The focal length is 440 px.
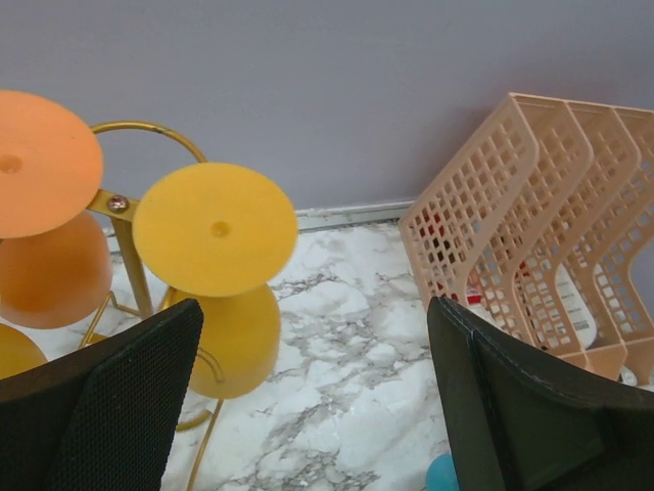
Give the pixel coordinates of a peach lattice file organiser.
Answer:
(563,205)

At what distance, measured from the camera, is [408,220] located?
670 millimetres

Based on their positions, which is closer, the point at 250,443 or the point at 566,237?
the point at 250,443

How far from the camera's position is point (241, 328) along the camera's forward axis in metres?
0.264

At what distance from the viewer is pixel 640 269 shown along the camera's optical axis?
0.783 m

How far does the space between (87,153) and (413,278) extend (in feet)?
1.696

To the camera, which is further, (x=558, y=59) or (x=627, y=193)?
(x=627, y=193)

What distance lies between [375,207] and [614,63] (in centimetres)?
36.3

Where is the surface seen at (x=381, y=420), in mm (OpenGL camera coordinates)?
(68, -218, -544)

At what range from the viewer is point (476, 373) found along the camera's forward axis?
99mm

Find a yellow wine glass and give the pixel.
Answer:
(217, 228)

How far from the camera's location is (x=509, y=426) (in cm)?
8.2

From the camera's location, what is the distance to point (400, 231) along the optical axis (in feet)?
2.275

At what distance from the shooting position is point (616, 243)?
677 millimetres

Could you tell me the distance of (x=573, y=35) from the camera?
18.59 inches

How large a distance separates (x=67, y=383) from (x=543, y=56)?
21.89 inches

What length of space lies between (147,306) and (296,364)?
0.894 feet

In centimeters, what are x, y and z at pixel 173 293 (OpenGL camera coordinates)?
(-7.1, -2.2, -20.4)

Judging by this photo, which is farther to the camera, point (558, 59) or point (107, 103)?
point (558, 59)
